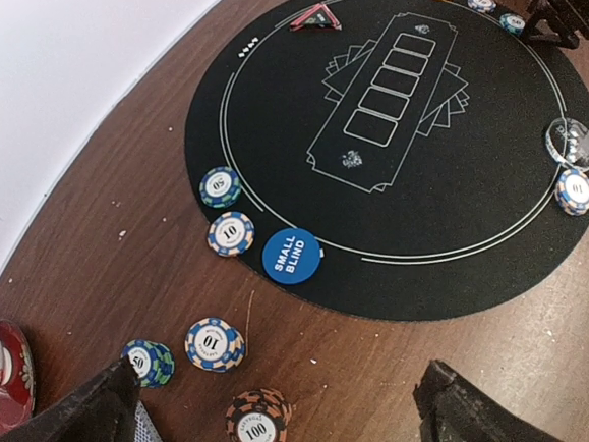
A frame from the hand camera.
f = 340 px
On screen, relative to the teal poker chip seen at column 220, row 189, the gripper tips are lower.
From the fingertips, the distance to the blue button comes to 18.8 centimeters.
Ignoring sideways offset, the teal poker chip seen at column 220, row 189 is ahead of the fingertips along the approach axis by 23.5 centimeters.
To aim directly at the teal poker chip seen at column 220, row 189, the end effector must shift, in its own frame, down.
